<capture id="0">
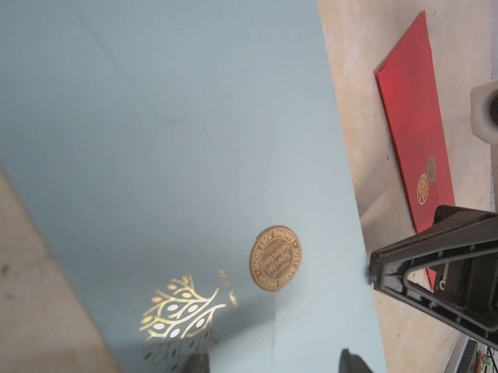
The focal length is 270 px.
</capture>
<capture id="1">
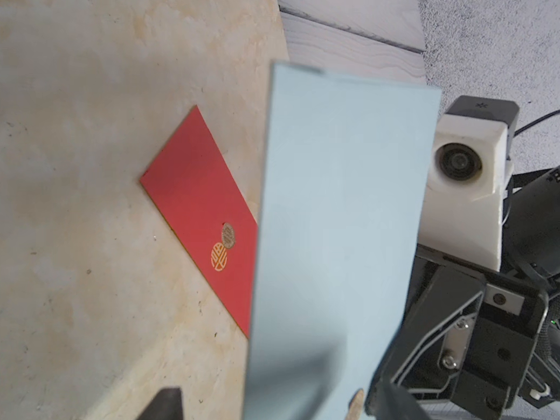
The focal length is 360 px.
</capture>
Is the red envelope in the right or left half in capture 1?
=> left
